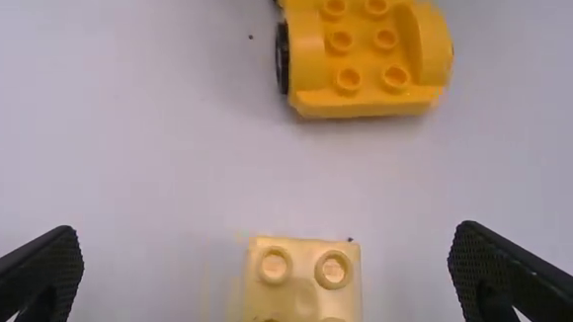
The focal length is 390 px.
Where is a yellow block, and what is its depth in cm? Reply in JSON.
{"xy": [303, 292], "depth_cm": 10.2}
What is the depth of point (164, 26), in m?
0.169
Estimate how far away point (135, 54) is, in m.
0.162
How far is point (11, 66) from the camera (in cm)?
15.8
